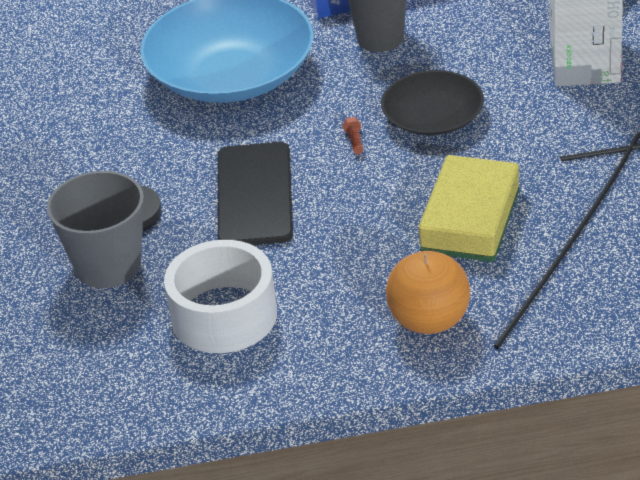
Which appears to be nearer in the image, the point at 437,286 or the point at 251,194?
the point at 437,286

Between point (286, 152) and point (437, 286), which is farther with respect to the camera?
point (286, 152)

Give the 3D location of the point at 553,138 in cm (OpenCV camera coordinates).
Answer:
(22.2, -9.7, 189.6)

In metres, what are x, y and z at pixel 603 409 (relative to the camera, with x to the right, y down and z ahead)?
(0.365, 0.218, 2.563)

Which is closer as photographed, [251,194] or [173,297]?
[173,297]

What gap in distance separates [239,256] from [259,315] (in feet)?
0.225

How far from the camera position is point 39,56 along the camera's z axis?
6.794 ft

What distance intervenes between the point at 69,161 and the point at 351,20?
0.345 metres

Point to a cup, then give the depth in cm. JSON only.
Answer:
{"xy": [100, 211], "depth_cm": 181.1}

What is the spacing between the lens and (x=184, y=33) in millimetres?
2046

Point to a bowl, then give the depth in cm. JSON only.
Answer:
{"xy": [432, 102], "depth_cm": 194.8}

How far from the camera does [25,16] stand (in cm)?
213.0

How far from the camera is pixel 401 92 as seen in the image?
1.953 meters

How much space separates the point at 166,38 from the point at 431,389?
558mm

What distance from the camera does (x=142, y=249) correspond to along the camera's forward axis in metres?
1.824

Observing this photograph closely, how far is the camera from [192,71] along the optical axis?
202.1 cm

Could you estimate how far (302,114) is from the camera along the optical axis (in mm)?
1958

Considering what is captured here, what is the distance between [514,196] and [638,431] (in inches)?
31.29

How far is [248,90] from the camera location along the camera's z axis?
1929 mm
